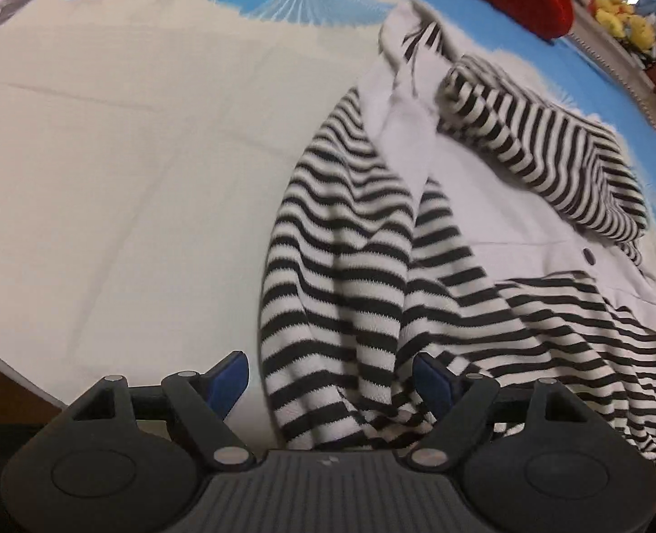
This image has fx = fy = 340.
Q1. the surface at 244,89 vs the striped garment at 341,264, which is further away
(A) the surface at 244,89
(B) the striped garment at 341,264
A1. A

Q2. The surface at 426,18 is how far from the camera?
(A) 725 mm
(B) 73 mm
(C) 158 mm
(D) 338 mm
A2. D

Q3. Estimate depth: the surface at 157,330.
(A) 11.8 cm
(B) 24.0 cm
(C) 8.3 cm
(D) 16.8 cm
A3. D

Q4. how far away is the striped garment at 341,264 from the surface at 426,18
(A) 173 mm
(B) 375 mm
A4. B

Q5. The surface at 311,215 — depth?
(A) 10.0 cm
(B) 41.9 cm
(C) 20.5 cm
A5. C

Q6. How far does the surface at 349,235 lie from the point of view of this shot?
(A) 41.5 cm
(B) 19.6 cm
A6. B

